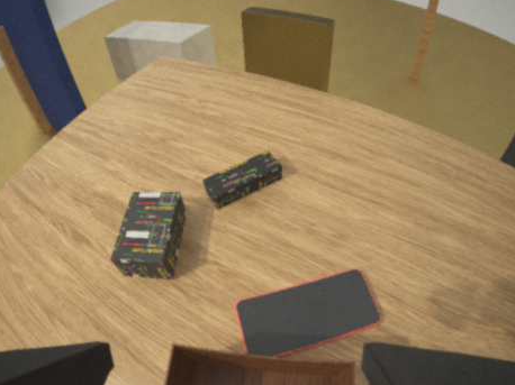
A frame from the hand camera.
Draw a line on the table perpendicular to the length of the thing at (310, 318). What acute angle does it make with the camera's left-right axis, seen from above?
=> About 79 deg
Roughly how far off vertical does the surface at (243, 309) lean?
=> About 89 deg
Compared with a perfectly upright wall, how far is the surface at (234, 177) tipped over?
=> About 90 deg
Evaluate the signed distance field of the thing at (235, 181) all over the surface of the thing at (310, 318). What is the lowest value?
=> About 12.8cm
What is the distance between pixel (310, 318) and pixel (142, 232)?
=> About 20.5cm
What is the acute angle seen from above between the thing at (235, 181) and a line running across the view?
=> About 31 deg
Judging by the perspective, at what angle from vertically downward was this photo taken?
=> About 40 deg
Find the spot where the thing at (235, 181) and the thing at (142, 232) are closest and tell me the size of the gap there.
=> About 3.5cm
